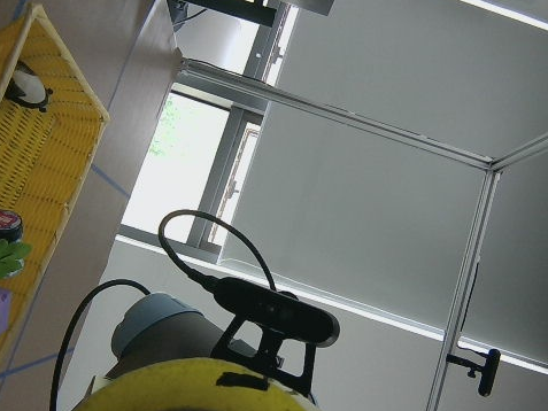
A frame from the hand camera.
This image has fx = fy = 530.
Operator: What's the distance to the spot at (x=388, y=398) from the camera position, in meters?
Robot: Its depth is about 2.479 m.
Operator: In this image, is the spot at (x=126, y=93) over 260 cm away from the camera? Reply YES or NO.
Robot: NO
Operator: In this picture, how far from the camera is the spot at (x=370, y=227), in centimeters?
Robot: Somewhere near 268.6 cm.
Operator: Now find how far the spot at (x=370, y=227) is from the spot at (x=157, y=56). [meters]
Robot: That's roughly 1.701 m.
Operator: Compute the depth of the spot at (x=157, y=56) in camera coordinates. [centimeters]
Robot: It's about 123.0 cm away.
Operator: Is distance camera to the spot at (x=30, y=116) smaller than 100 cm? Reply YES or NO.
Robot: YES
